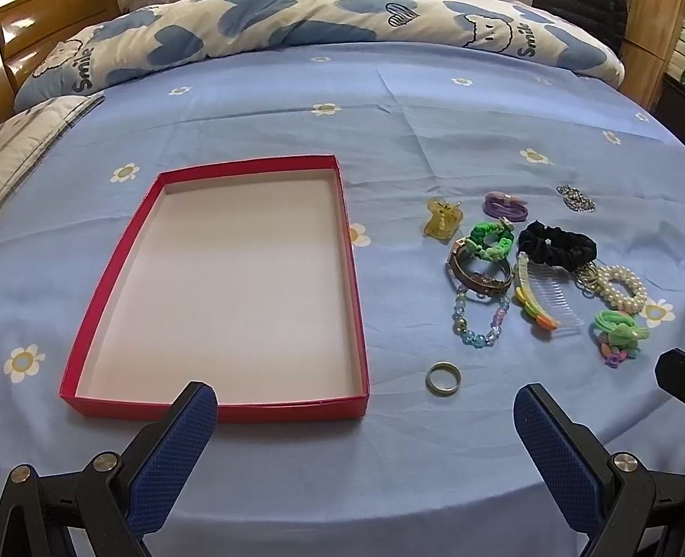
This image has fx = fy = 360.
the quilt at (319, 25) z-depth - 74.9 centimeters
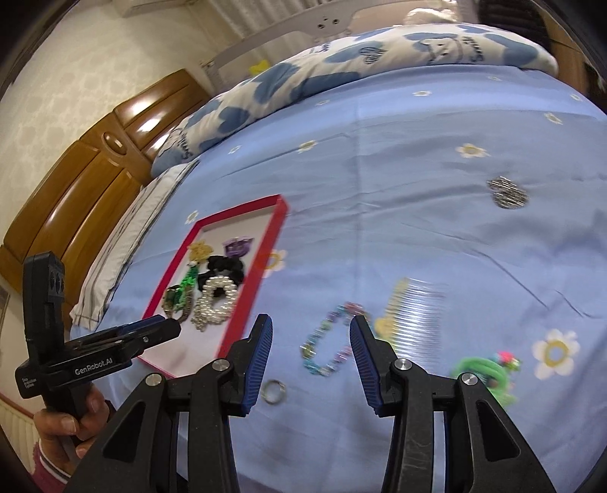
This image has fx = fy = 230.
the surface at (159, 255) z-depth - 48.4 centimeters
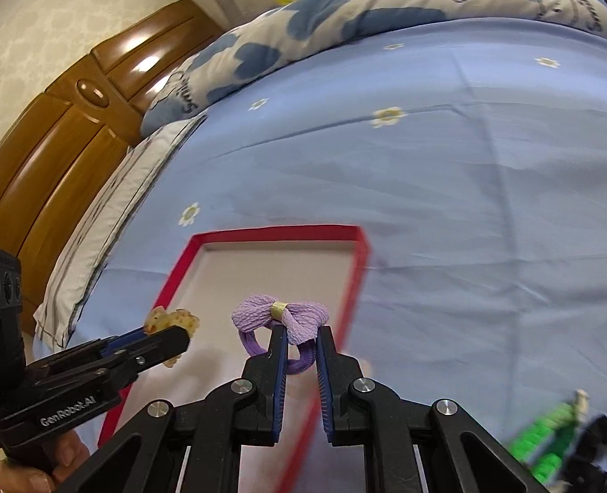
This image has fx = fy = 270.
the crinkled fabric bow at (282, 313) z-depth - 13.1 centimeters
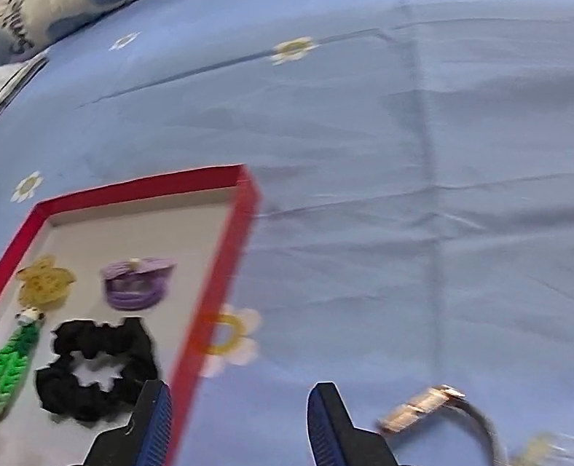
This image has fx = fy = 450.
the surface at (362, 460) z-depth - 8.3 centimeters
